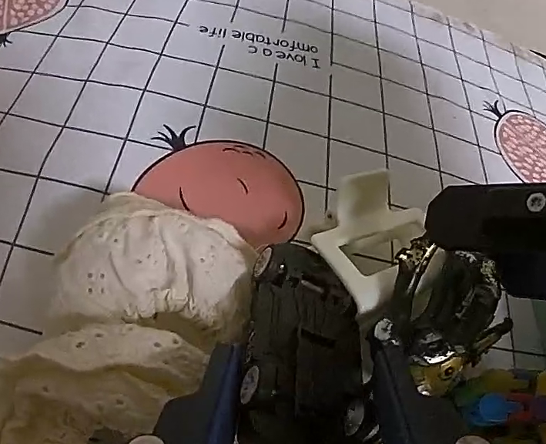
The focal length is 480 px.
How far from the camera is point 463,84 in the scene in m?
0.271

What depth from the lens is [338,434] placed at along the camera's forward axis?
108 mm

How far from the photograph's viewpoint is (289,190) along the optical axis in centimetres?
19.5

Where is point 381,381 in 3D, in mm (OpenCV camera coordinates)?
(24, 36, 100)

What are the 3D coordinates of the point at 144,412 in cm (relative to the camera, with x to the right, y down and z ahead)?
(-3.2, 4.6, 10.6)

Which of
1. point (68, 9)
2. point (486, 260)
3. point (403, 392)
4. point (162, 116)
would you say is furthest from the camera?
point (68, 9)

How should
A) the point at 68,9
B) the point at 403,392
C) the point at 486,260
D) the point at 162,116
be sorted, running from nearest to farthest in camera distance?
the point at 403,392
the point at 486,260
the point at 162,116
the point at 68,9

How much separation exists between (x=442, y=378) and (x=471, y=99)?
197 millimetres

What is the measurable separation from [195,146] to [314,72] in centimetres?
8.3

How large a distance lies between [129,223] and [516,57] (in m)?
0.312

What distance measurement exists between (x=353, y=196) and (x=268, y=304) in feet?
0.175

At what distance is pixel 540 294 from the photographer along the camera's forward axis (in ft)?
0.488

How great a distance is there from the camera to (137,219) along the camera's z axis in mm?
132

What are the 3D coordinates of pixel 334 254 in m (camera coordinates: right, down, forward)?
(0.019, 0.010, 0.148)

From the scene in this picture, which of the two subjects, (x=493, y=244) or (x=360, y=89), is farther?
(x=360, y=89)

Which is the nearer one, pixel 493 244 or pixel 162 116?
pixel 493 244

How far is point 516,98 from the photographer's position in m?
0.281

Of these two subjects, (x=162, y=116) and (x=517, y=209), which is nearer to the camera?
(x=517, y=209)

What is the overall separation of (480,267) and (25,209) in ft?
0.532

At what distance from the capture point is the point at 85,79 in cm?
20.2

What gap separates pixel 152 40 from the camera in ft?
0.739

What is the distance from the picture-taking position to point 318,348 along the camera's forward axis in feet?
0.392

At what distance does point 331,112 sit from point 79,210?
126 mm
